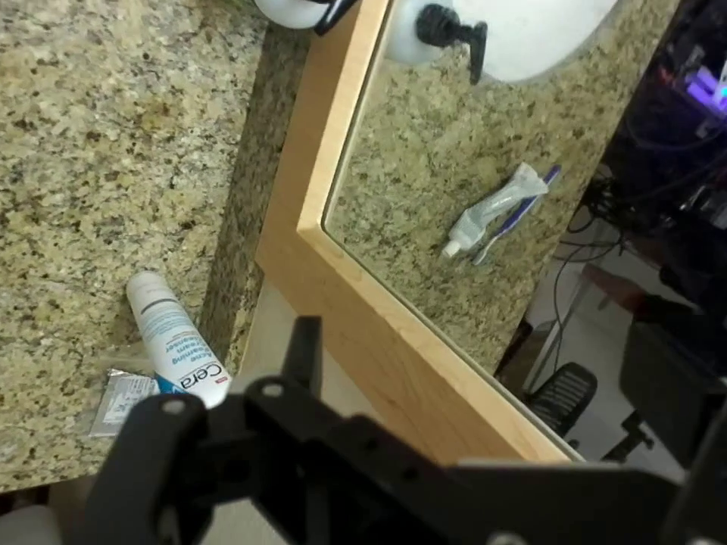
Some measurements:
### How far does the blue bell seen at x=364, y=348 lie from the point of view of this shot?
I can't tell, because I don't see any blue bell.

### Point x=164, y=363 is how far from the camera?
The camera sees point x=164, y=363 at a depth of 44.0 centimeters.

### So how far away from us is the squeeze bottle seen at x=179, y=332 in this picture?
From the viewpoint of this photo, the squeeze bottle seen at x=179, y=332 is 45.9 centimeters away.

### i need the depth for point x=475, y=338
Judging by eye, point x=475, y=338 is 86.9 centimeters from the camera.

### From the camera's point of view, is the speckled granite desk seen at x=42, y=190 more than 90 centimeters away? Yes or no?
No.

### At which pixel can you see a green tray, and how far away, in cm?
I can't tell, because I don't see any green tray.

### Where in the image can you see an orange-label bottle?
I can't spot any orange-label bottle.

